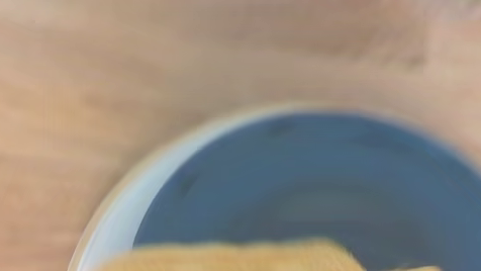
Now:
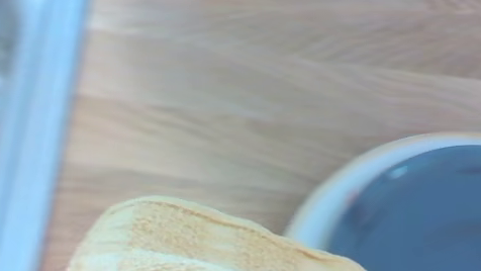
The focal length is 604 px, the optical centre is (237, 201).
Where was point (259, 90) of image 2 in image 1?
[101, 64]
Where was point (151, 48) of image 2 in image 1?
out of view
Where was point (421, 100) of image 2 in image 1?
[284, 79]
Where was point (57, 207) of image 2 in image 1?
out of view
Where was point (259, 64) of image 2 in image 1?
[104, 38]
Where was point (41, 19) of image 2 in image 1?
out of view
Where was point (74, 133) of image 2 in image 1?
out of view
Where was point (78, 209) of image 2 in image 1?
out of view
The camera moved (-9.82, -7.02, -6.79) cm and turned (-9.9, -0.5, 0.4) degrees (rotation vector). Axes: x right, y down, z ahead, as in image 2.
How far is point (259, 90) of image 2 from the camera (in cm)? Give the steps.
In image 1: (101, 64)
Lens distortion: small
With the camera's turn undone = (101, 64) rotated by (9.9, 0.5, -0.4) degrees = (98, -50)
Disparity in x = 98 − 259 = -161 px
Pixels from centre = 98 − 237 = -139 px
Depth = (focal length × move right − pixels from centre × move ahead) ÷ disparity = (604 × (-9.82) − (-139) × (-6.79)) ÷ (-161) = (-5931.28 − 943.81) ÷ (-161) = -6875.09 ÷ (-161) = 42.7 cm
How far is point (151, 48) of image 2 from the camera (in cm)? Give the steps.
In image 1: out of view, so can't triangulate
Depth ≈ 43.3 cm
